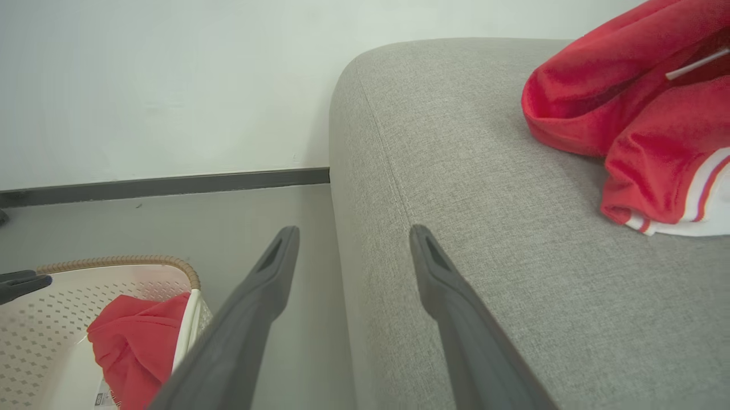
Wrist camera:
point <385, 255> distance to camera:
19 centimetres
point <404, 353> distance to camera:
16 centimetres
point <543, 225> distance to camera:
16 centimetres
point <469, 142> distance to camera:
21 centimetres
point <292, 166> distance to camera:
63 centimetres
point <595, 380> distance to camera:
11 centimetres
